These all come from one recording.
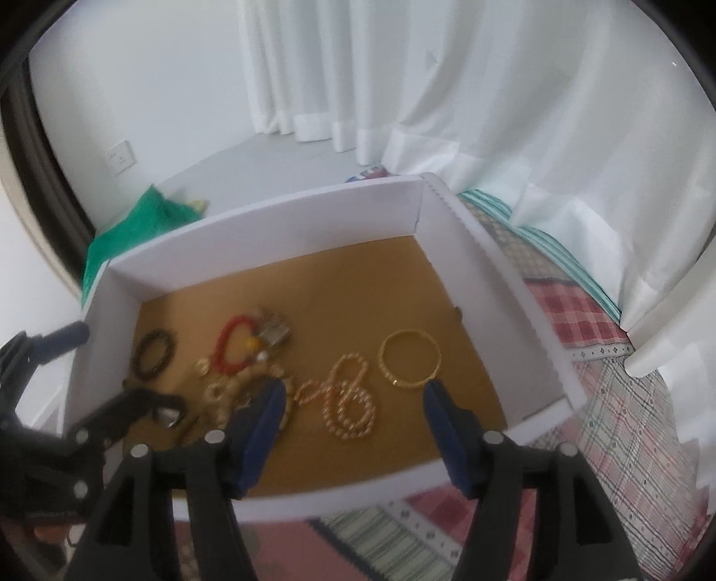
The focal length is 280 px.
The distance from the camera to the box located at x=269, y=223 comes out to 31.2 centimetres.
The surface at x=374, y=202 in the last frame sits 32.2 centimetres from the camera.
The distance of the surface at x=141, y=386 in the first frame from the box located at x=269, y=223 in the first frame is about 26.8 centimetres.
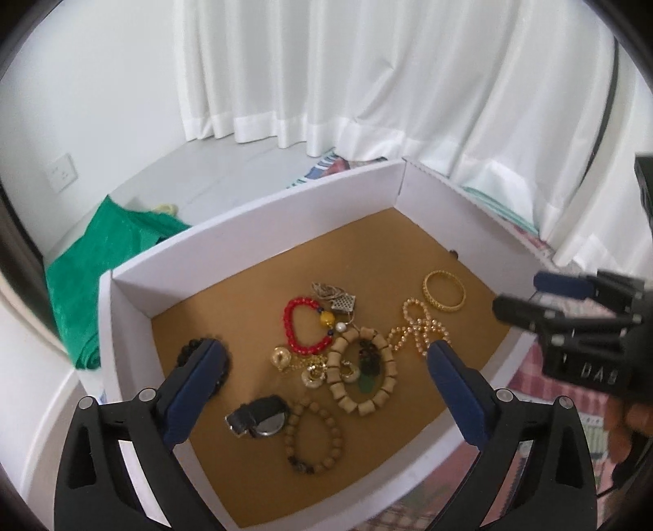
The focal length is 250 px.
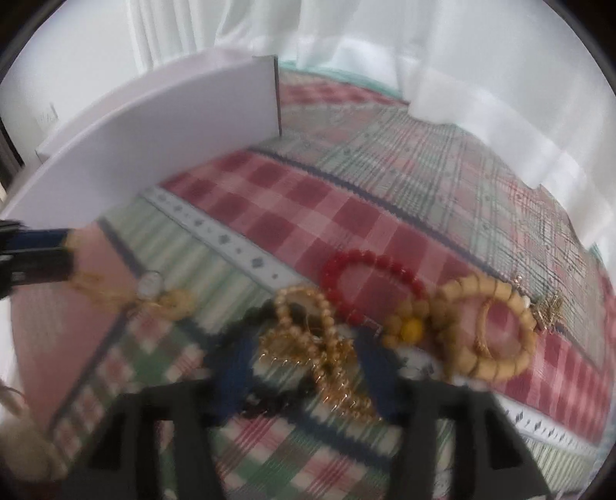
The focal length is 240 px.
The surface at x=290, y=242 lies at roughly 16.6 centimetres from the camera.
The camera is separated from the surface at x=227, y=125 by 19.7 centimetres.
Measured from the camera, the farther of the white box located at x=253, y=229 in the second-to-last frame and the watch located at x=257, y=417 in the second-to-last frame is the white box.
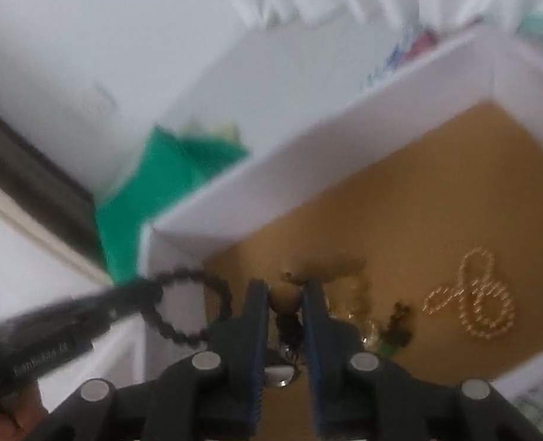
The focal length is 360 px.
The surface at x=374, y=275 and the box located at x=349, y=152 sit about 14.3 centimetres from each other.
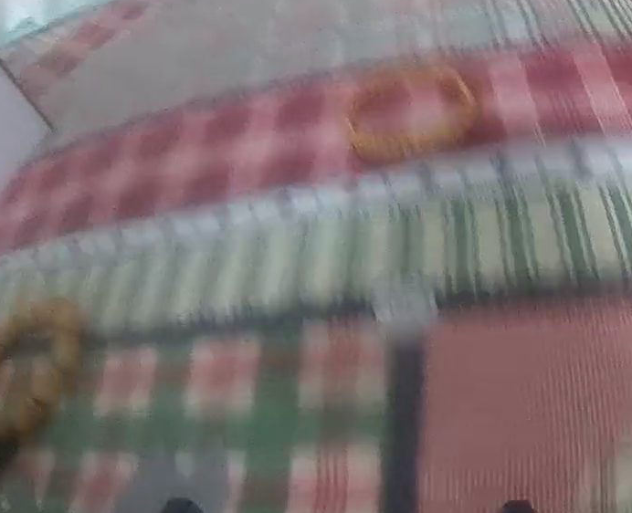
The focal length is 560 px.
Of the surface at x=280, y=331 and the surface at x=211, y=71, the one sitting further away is the surface at x=211, y=71.
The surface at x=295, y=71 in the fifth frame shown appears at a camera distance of 33.1 centimetres.
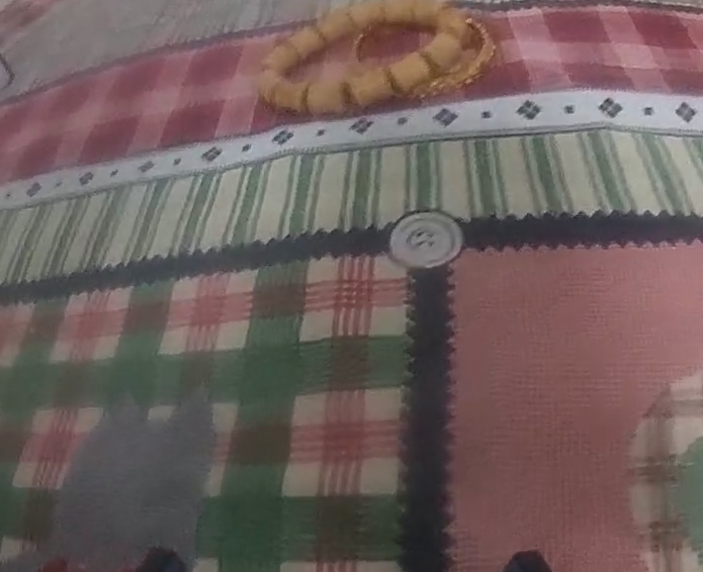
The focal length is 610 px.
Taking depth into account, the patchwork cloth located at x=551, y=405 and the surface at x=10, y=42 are 48.6 centimetres apart.
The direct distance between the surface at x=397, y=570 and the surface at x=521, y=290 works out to 9.0 centimetres.
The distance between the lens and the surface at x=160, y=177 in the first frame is 64.3 centimetres.
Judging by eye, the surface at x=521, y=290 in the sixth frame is 18.0 centimetres from the camera.
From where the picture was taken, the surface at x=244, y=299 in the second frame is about 30.6 centimetres away.
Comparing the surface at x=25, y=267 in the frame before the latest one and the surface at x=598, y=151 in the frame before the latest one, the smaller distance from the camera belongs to the surface at x=598, y=151 in the frame before the latest one.
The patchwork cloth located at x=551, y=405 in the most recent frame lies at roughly 15.7 centimetres from the camera.
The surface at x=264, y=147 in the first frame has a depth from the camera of 67.3 centimetres.
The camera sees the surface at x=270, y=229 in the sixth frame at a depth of 21.6 centimetres.
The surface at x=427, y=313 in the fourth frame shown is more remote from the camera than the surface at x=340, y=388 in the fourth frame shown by 21.8 centimetres.
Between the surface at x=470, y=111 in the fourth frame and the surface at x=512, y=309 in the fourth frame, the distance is 24.1 centimetres.
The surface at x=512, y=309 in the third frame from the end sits 24.6 centimetres from the camera.
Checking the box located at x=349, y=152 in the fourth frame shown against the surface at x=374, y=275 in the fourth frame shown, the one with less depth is the surface at x=374, y=275 in the fourth frame shown.
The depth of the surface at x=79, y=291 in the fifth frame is 27.7 centimetres.
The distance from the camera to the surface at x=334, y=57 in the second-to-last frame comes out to 32.8 centimetres.
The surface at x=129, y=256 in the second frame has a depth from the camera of 30.9 centimetres.
